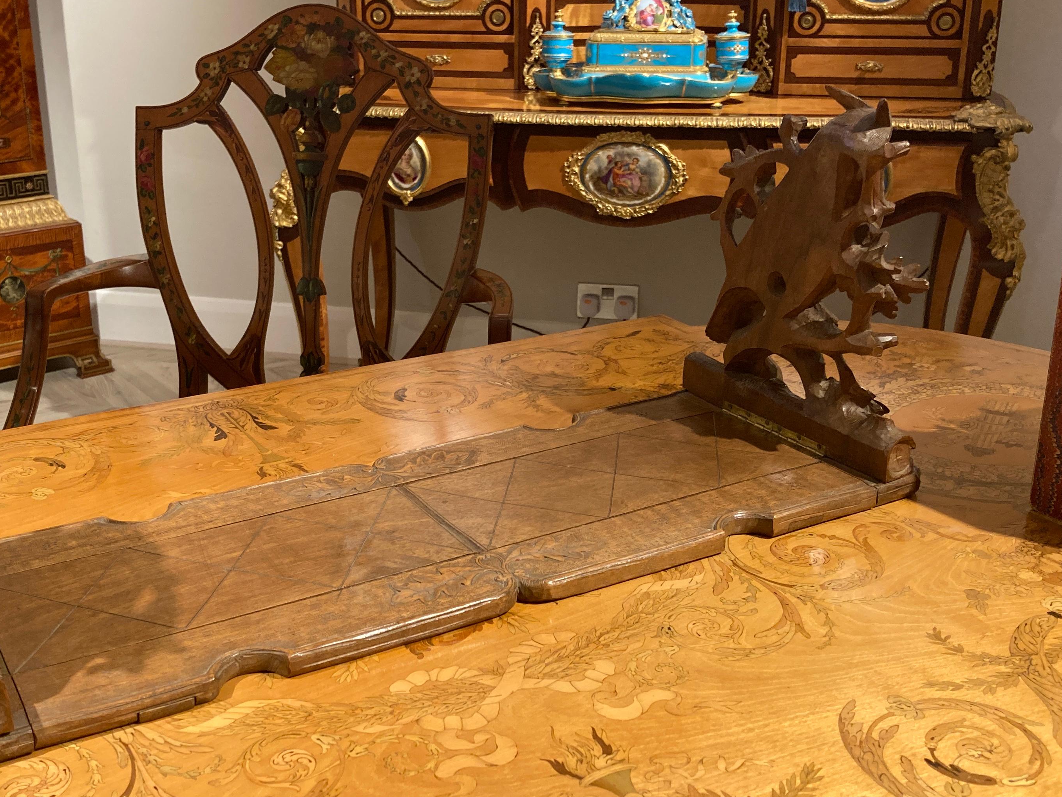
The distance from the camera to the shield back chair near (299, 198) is 2.359 m.
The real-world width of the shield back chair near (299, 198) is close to 0.491 m.
